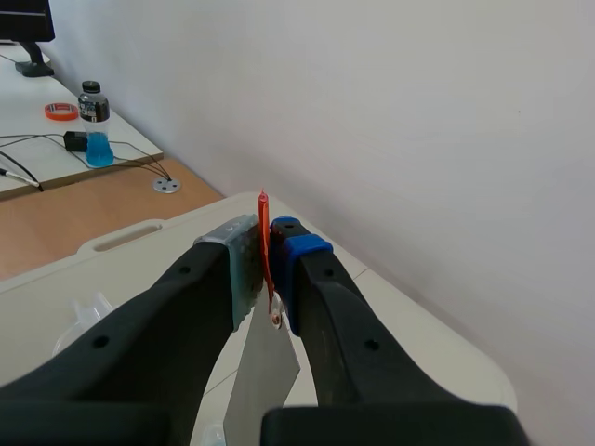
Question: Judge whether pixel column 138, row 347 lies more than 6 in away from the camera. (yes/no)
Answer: No.

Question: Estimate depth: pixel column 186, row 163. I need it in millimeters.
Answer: I'd estimate 1113 mm.

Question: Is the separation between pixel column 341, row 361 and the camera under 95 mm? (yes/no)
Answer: Yes.

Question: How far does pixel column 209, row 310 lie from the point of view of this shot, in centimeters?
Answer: Estimated at 9.2 cm.

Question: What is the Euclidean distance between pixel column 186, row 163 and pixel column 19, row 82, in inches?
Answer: Approximately 28.5 in.

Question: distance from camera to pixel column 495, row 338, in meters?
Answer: 0.675 m or so.

